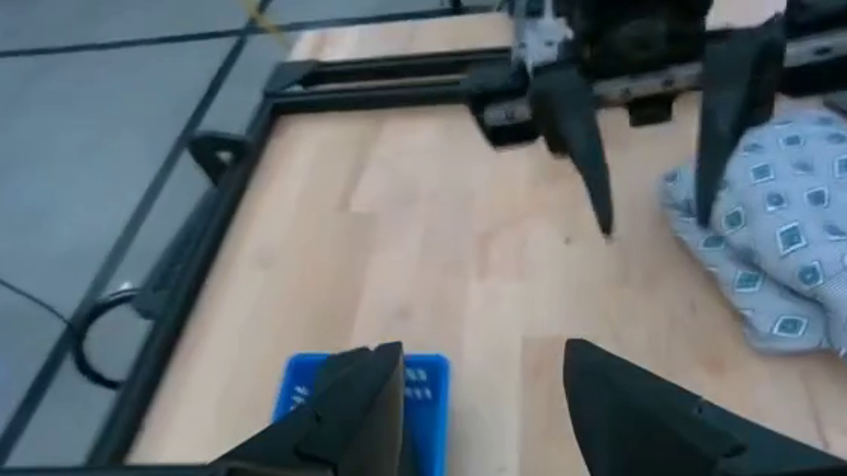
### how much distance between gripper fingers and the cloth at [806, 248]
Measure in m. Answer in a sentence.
The gap from the gripper tips to the cloth at [806, 248] is around 0.31 meters.

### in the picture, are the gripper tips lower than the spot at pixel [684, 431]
No.

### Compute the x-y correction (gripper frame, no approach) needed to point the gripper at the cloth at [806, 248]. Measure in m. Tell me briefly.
Move 0.23 meters right and 0.04 meters down.

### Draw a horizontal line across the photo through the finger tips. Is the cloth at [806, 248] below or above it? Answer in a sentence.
The cloth at [806, 248] appears above the finger tips in the photo.

